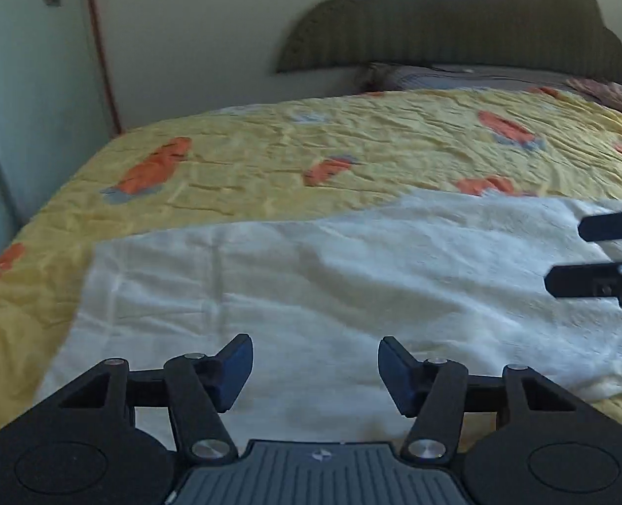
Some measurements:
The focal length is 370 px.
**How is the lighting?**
The lighting is rather dim, with soft shadows.

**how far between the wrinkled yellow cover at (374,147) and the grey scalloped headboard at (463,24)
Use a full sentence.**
The real-world distance between the wrinkled yellow cover at (374,147) and the grey scalloped headboard at (463,24) is approximately 51.3 inches.

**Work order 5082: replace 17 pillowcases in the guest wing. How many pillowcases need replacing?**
The work order says 17 pillowcases need replacing.

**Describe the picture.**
A black robot gripper is in front of a bed with a patterned yellow cover, on which a white piece of cloth is spread out.

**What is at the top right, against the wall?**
It is a dark, curved headboard.

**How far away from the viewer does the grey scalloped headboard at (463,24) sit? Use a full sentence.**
From the lens, the grey scalloped headboard at (463,24) is about 50.8 inches away.

